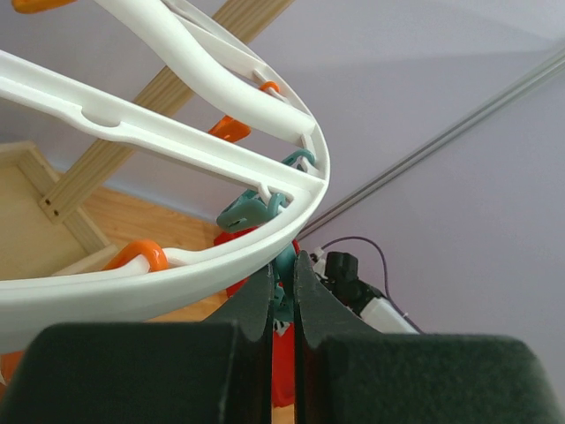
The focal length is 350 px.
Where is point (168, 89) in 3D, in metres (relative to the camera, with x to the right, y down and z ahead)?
(-0.157, -0.162, 0.446)

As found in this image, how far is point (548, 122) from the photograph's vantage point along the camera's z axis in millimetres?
797

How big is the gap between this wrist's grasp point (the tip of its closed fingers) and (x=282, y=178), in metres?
0.036

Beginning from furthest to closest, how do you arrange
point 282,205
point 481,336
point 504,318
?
1. point 504,318
2. point 282,205
3. point 481,336

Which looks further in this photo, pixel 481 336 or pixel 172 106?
pixel 172 106

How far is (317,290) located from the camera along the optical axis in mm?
102

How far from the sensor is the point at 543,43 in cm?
78.1

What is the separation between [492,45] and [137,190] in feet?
2.777

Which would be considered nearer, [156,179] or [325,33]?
[325,33]

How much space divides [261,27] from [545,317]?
0.781m

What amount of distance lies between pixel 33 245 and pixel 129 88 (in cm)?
30.4

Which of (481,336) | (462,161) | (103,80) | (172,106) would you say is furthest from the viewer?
(462,161)

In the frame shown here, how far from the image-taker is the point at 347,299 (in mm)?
681

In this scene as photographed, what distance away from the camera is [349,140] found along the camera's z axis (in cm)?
86.4

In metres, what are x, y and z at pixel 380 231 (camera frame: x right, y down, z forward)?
(0.268, 0.050, 1.001)

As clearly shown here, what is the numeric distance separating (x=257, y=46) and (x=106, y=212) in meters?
0.436

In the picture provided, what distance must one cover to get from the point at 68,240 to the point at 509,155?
0.971 m

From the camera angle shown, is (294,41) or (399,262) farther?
(399,262)

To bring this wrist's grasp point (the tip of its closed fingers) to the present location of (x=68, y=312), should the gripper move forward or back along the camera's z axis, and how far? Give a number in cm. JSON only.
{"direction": "back", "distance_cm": 7.0}

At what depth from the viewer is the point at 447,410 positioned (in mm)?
30

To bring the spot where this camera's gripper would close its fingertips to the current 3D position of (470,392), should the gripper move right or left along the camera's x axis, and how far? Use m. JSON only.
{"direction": "right", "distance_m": 0.018}

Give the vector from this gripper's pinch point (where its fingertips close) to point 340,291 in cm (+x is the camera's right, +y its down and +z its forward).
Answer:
(10.6, 13.6, 54.8)

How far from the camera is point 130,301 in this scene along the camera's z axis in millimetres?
88

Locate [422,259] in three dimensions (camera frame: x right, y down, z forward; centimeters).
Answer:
(35.3, 11.8, 90.7)

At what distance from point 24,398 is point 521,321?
90.6 cm

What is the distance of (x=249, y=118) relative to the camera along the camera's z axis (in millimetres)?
193

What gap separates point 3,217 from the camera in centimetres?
52.7
